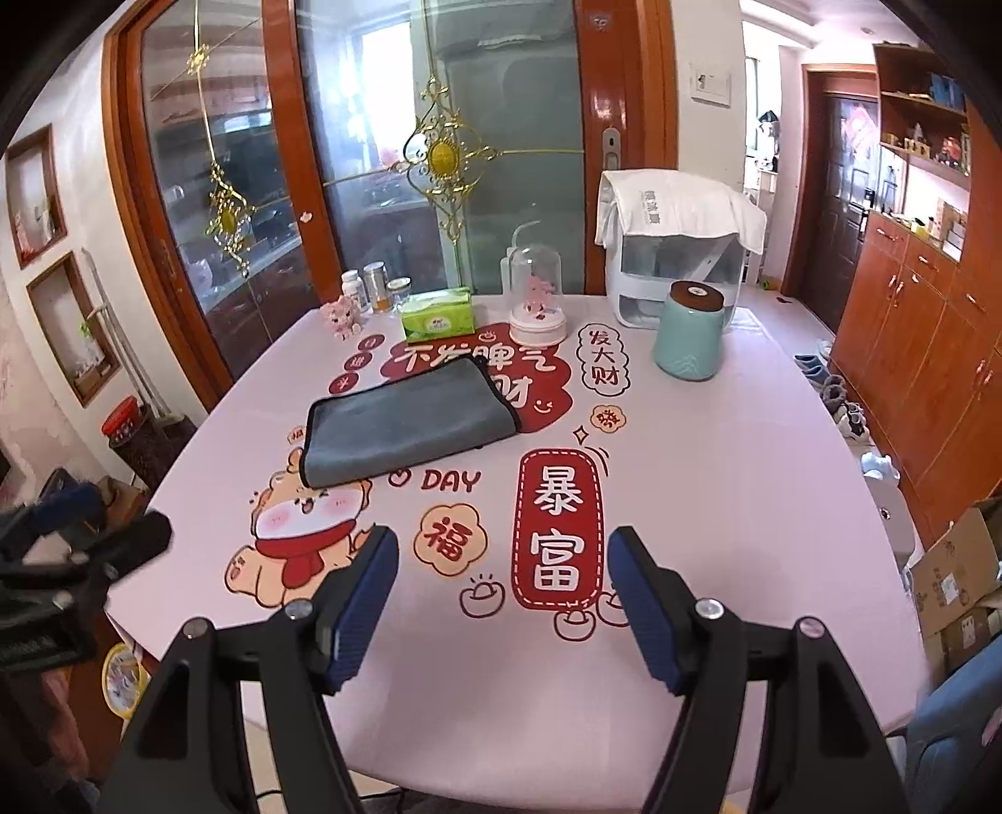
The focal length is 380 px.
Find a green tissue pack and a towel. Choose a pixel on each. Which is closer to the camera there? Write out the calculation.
Green tissue pack: pixel (436, 315), depth ~ 67.5 cm
Towel: pixel (638, 201), depth ~ 51.1 cm
Compare the depths: 51.1 < 67.5
Answer: towel
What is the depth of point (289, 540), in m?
0.41
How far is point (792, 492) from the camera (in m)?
0.39
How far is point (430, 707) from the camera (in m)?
0.27
